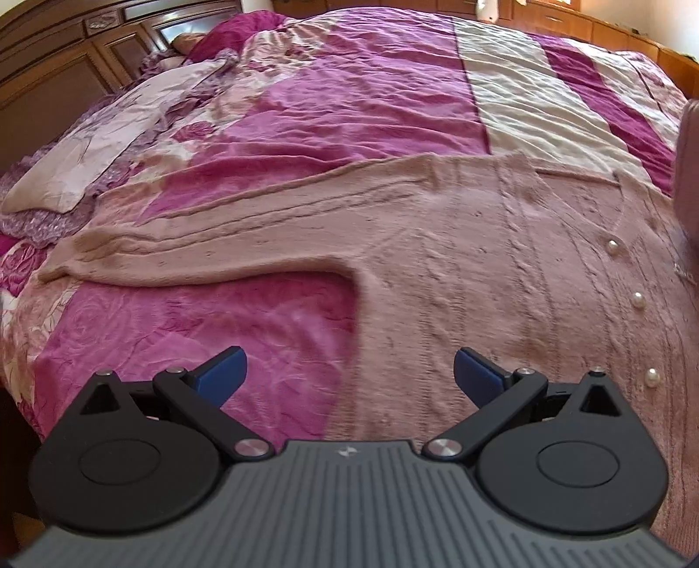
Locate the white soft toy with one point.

I can't see the white soft toy here.

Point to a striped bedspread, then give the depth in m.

371,101, 0.515 m

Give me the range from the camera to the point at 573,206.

0.291 m

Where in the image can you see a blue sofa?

I can't see the blue sofa here.

